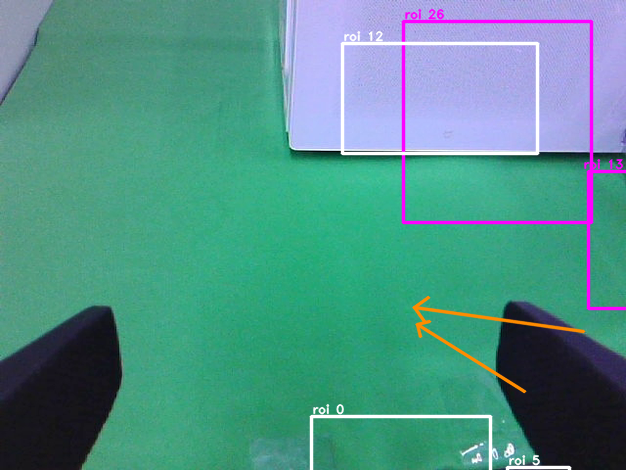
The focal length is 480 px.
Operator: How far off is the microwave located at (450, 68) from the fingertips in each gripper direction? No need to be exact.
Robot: right 135 millimetres, up 38 millimetres, forward 366 millimetres
